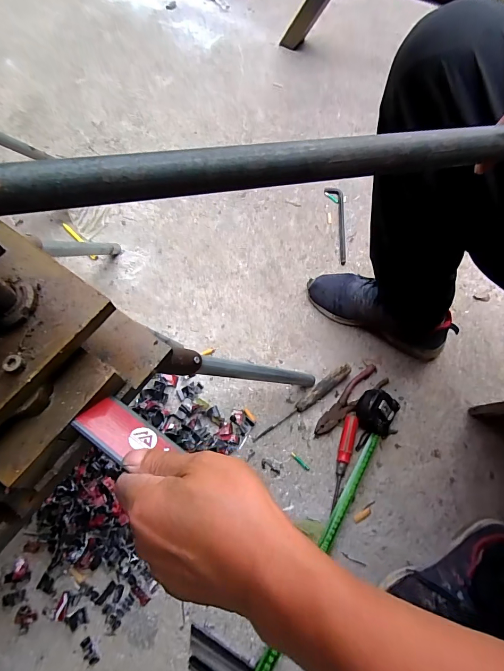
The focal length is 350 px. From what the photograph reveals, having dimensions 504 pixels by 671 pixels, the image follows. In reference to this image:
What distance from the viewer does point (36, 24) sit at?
117.0cm

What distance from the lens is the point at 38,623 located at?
0.518 m

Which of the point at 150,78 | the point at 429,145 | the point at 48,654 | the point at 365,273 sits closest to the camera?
the point at 429,145

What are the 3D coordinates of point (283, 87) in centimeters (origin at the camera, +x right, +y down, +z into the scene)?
(9.3, -72.7, 101.7)

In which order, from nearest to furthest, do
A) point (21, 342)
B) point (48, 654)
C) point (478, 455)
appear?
point (21, 342)
point (48, 654)
point (478, 455)

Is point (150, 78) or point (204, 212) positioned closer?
point (204, 212)

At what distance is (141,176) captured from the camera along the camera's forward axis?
0.152m

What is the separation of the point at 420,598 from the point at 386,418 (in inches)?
10.07

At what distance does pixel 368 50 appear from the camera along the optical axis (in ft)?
3.478

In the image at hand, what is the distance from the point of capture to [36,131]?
0.930 metres

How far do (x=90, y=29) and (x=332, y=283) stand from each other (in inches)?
48.27

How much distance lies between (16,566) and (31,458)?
1.459 ft

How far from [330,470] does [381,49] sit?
1211 millimetres

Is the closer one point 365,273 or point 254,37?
point 365,273

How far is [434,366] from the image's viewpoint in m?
0.691

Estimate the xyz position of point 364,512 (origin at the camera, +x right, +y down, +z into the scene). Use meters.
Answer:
(0.192, 0.301, 0.592)

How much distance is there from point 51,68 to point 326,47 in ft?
2.847

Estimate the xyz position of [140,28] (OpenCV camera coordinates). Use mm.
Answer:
(-359, -989, 1120)

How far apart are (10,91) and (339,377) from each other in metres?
1.234

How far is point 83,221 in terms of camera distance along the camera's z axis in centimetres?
80.2

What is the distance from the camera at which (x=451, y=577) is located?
1.594 ft

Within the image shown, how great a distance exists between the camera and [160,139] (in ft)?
2.910

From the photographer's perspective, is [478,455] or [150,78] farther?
[150,78]
